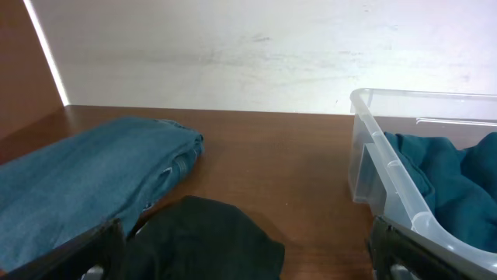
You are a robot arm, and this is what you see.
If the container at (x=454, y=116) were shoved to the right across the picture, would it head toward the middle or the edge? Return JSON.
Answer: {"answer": "the edge"}
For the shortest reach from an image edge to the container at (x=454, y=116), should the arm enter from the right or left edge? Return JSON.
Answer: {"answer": "right"}
